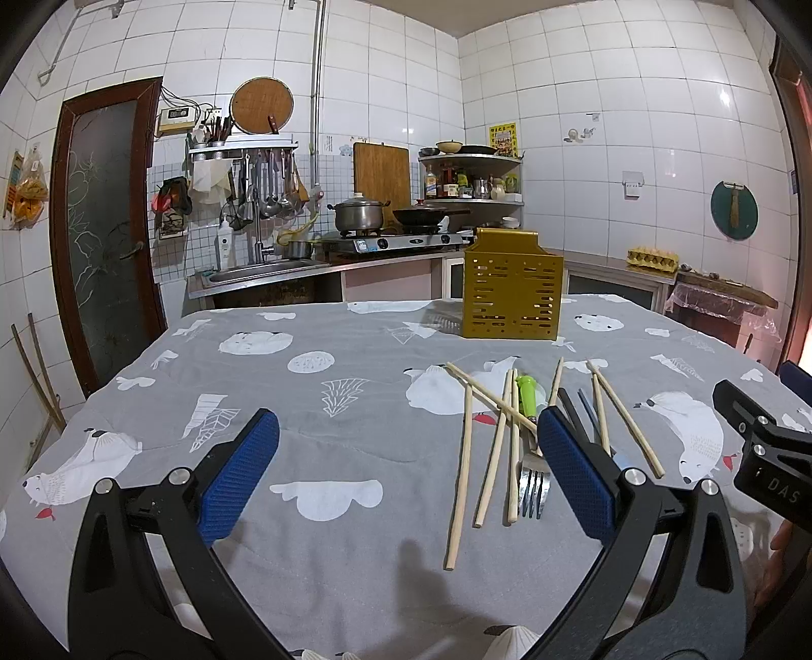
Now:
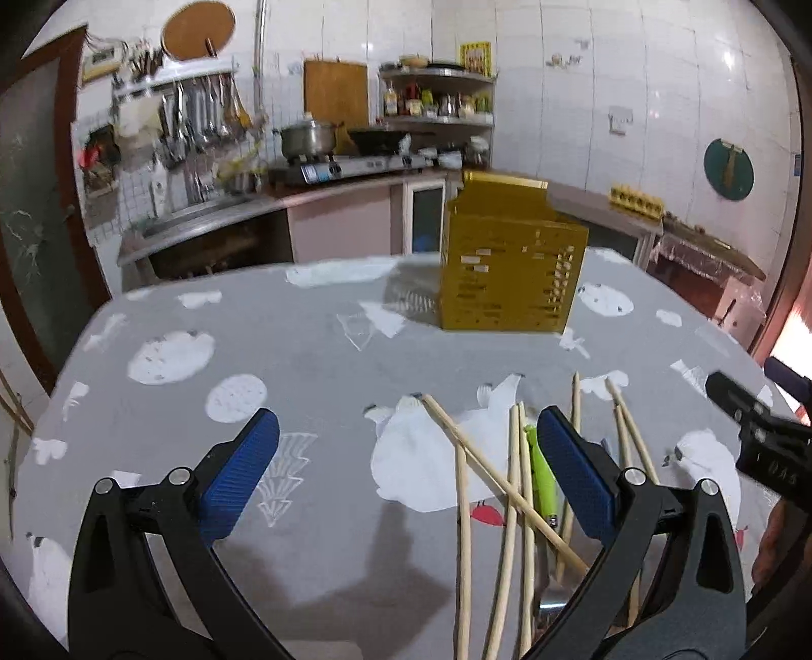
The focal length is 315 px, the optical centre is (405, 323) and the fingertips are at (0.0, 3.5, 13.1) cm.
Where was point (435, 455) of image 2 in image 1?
[451, 391]
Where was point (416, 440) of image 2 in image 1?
[439, 384]
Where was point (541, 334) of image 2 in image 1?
[538, 340]
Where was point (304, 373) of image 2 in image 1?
[361, 352]
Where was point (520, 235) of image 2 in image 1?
[517, 264]
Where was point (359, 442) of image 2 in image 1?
[399, 384]
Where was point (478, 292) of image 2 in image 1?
[487, 307]
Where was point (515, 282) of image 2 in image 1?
[515, 298]
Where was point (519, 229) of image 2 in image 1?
[515, 259]
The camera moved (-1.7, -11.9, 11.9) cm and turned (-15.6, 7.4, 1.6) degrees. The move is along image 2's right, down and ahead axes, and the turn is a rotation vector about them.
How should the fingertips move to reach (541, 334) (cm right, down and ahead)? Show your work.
Match in image 1: (538, 340)
Lens distortion: small
With the camera's turn undone = (538, 340) rotated by (15.6, -7.4, -1.6) degrees = (494, 251)
Disparity in y = 251 - 334 = -83 px
Pixels from centre = 251 - 323 = -72 px
Depth = (focal length * move down - pixels from centre * move ahead) / disparity = (315 * (-11.9) - (-72) * 11.9) / (-83) = (-3748.5 - (-856.8)) / (-83) = -2891.7 / (-83) = 34.8 cm
Right of the camera ~ 16.0 cm
Down from the camera ~ 1.3 cm
From the fingertips = (right, down, depth) - fingertips = (16.0, 1.3, 34.8) - (0.0, 3.5, 13.1) = (16.0, -2.2, 21.7) cm
Would closing now pinch that exact spot? no
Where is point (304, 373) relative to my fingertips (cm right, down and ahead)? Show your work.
Match in image 1: (361, 352)
Lens distortion: small
With the camera's turn undone = (361, 352) rotated by (15.6, -7.4, -1.6) degrees = (317, 267)
Disparity in y = 267 - 373 = -106 px
Pixels from centre = 267 - 323 = -56 px
Depth = (focal length * move down - pixels from centre * move ahead) / disparity = (315 * (-11.9) - (-56) * 11.9) / (-106) = (-3748.5 - (-666.4)) / (-106) = -3082.1 / (-106) = 29.1 cm
Right of the camera ~ -9.8 cm
Down from the camera ~ 4.8 cm
From the fingertips = (right, down, depth) - fingertips = (-9.8, 4.8, 29.1) - (0.0, 3.5, 13.1) = (-9.8, 1.3, 16.0) cm
Would closing now pinch that exact spot? no
